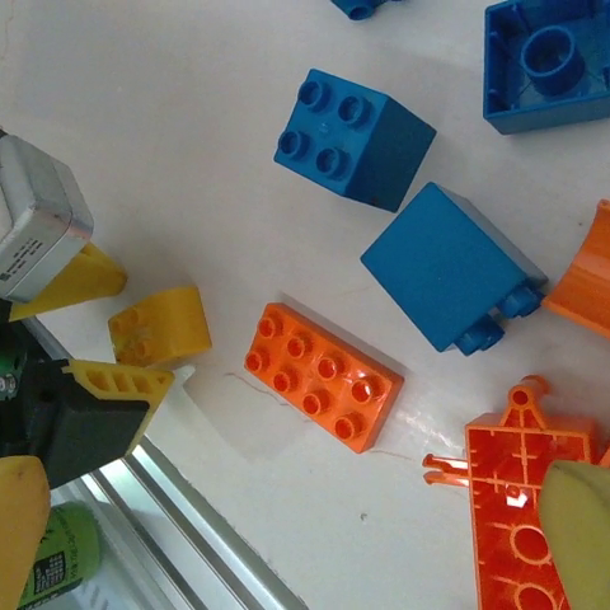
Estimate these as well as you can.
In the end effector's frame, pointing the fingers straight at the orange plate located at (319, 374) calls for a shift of 1.0 centimeters to the right and 3.5 centimeters down.
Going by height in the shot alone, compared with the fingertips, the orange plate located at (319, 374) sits higher.
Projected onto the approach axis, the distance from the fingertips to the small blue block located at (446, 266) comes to 6.1 centimeters.
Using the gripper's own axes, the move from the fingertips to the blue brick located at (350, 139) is 1.7 centimeters to the right, 4.9 centimeters up and 8.8 centimeters forward.
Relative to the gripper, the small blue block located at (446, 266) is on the right.
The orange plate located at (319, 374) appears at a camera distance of 18.7 centimeters.
